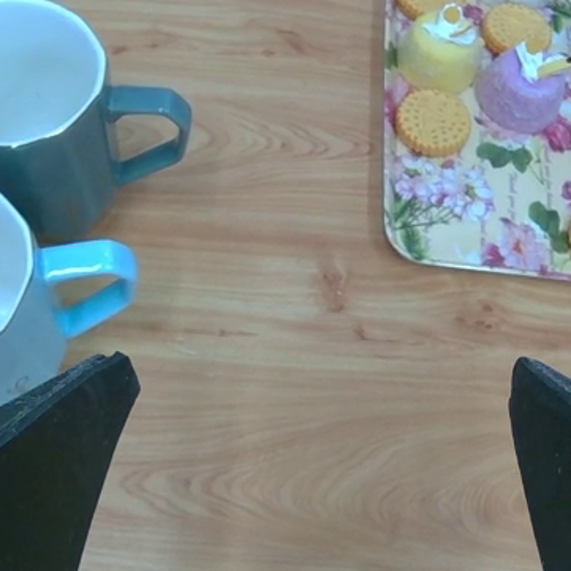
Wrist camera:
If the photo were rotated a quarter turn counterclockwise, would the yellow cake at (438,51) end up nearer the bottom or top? Top
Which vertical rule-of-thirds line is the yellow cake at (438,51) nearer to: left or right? Right
